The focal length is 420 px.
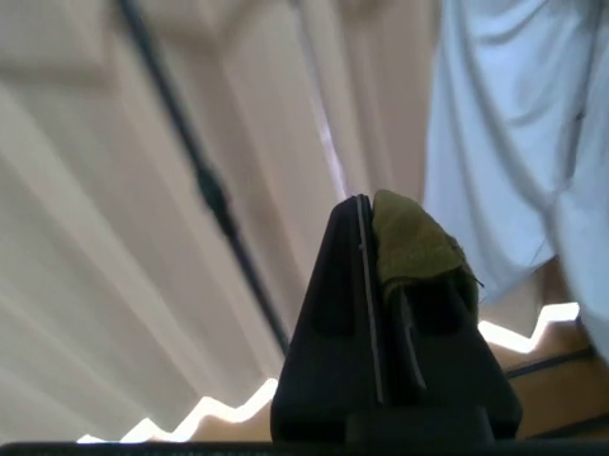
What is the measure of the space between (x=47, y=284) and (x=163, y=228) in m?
0.27

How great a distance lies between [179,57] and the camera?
0.62 metres

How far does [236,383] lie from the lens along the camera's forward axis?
1.17m

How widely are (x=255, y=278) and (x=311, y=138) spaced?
0.24 metres

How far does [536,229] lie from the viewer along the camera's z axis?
705mm

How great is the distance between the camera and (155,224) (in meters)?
0.80

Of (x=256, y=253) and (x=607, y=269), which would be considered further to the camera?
(x=256, y=253)

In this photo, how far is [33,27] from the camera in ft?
1.87

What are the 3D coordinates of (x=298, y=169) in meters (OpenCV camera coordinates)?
(-0.008, -0.103, 0.738)

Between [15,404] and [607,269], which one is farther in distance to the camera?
[15,404]

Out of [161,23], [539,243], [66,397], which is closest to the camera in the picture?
[161,23]

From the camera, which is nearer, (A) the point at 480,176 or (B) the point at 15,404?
(A) the point at 480,176

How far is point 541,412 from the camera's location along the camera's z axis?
96.8 centimetres

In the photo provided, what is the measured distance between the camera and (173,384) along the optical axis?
47.35 inches

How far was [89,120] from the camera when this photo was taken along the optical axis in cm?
65.6

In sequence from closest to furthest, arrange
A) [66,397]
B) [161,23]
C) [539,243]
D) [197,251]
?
[161,23]
[539,243]
[197,251]
[66,397]

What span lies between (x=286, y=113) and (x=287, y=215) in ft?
0.79

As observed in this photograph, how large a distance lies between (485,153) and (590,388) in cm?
74.0

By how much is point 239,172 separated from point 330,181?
0.17m

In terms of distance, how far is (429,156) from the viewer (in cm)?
70.1

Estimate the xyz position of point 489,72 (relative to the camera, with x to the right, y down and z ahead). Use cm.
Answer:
(25.8, -21.7, 56.4)

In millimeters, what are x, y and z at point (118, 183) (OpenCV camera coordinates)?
(-308, -75, 725)

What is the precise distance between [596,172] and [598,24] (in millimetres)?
212
